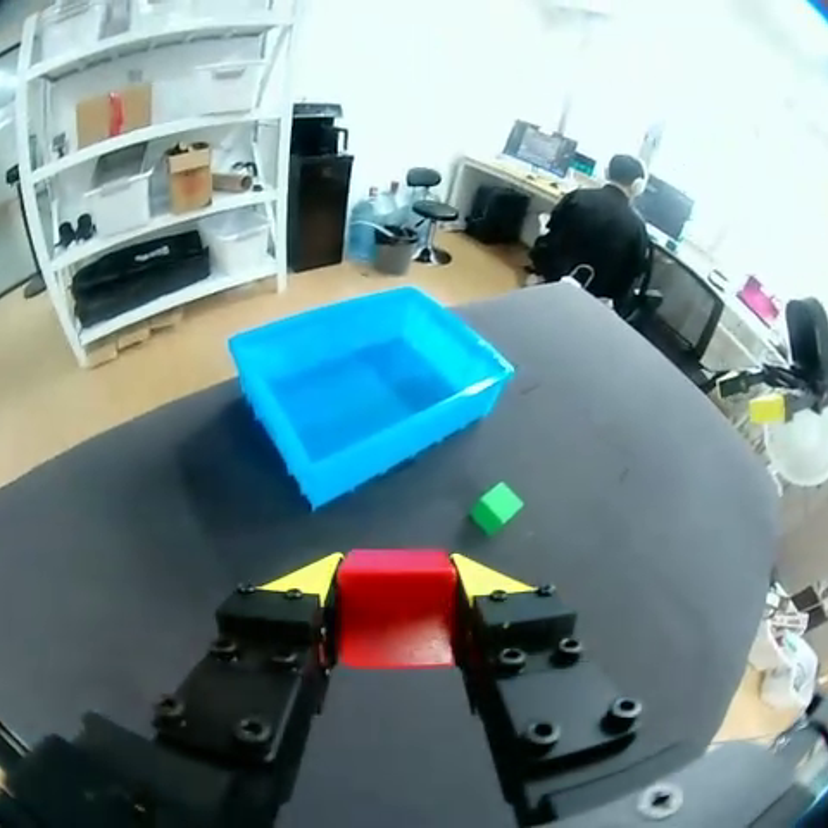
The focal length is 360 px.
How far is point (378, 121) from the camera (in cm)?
162.8
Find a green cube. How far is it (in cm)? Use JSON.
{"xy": [499, 506], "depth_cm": 28.9}
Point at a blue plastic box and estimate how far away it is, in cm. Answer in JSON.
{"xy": [366, 388], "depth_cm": 38.5}
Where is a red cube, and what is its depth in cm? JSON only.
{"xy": [392, 609], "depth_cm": 9.0}
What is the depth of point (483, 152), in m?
2.172
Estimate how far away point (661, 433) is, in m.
0.435
